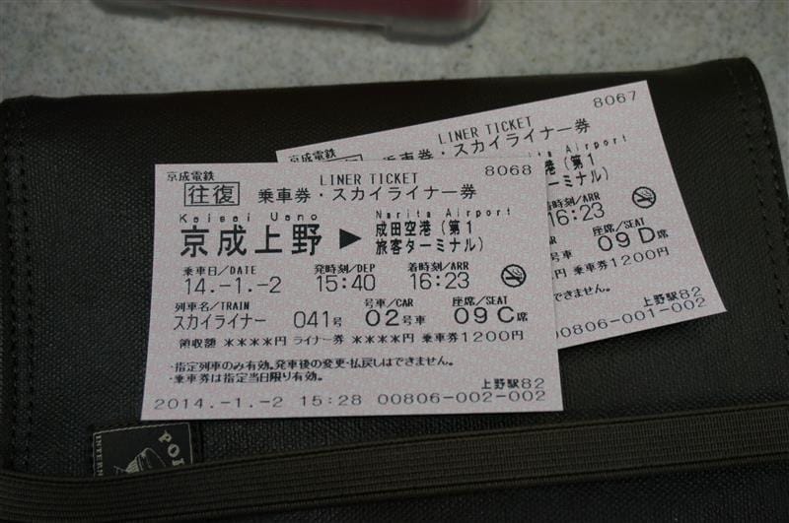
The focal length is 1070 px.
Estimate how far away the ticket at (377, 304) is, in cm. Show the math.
Edges: (150, 294), (552, 286)
Real size ~ 8.4 cm
Size in the image = sqrt((552 - 150)**2 + (294 - 286)**2) = 402 px
Depth = focal length * real size / size in the image = 1070 * 8.4 / 402 = 22.4 cm
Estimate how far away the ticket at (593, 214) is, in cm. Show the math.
Edges: (277, 159), (649, 88)
Real size ~ 8.1 cm
Size in the image = sqrt((649 - 277)**2 + (159 - 88)**2) = 379 px
Depth = focal length * real size / size in the image = 1070 * 8.1 / 379 = 22.9 cm
